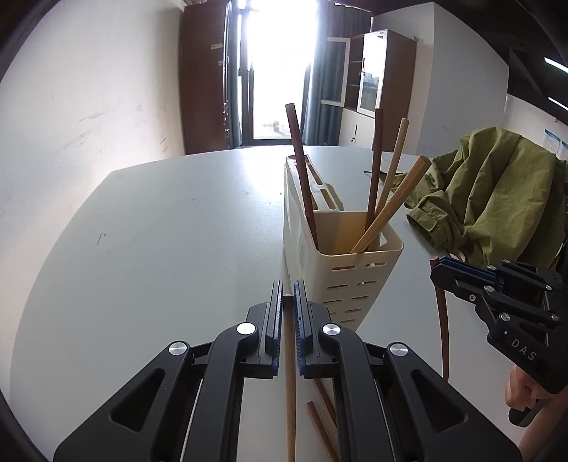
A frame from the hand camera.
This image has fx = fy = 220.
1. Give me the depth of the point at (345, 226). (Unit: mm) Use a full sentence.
The point at (345, 226) sits 197 mm from the camera.
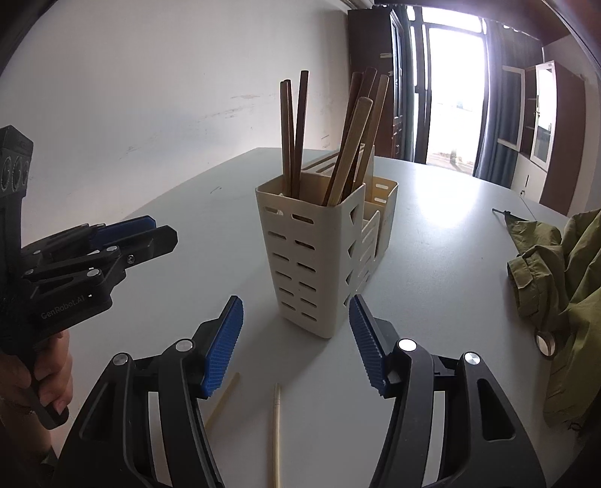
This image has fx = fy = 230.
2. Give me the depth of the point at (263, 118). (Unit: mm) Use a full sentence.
The point at (263, 118) sits 1065 mm from the camera.
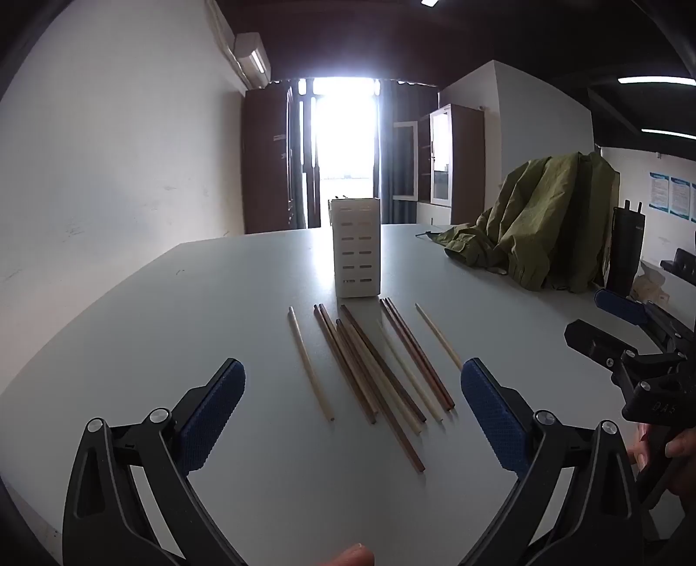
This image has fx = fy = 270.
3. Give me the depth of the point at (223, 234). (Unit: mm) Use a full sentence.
The point at (223, 234) sits 1751 mm from the camera.
